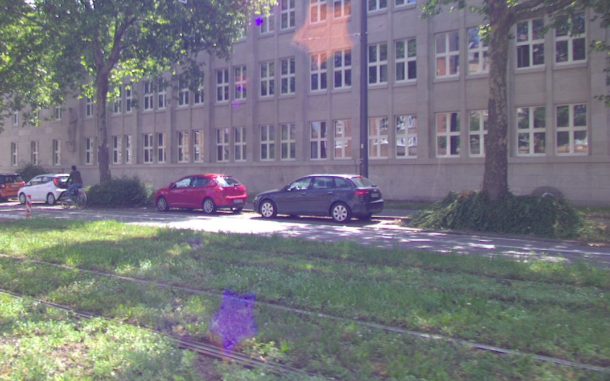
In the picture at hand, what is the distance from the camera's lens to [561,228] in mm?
14439

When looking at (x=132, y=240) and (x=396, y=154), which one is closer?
(x=132, y=240)

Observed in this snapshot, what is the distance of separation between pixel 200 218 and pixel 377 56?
1342 cm

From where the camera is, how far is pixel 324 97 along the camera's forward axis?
29.5 m

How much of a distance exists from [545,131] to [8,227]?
66.9ft

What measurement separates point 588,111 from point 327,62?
44.0 feet

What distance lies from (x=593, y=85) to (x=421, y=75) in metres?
6.51

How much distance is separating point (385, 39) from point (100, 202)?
15.3 m

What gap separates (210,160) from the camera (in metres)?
33.6

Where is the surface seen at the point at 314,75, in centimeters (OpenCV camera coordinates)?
(46, -591, 3004)

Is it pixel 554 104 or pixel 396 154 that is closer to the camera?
pixel 554 104

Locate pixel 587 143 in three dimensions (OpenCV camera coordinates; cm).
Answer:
(1158, -196, 2580)

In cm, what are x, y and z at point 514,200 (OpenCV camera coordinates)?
(516, 21, 1535)

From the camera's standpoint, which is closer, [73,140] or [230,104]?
[230,104]

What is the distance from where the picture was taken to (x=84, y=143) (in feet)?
134

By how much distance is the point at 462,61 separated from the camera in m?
25.8

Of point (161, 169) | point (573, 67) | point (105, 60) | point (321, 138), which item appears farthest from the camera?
point (161, 169)

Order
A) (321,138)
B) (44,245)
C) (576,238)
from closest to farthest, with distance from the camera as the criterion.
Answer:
(44,245)
(576,238)
(321,138)

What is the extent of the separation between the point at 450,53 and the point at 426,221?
12.5 meters

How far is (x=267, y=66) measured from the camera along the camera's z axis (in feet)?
105

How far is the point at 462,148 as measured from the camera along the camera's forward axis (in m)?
25.9

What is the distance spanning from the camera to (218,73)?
3372 centimetres

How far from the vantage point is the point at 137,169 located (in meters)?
36.9
